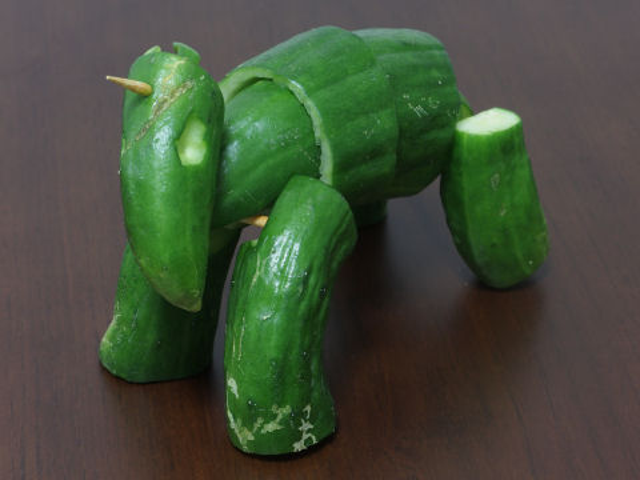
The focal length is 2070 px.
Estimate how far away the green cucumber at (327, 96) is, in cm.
62.3
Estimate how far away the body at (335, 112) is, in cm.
62.3
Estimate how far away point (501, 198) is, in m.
0.651
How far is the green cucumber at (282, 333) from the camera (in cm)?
58.7
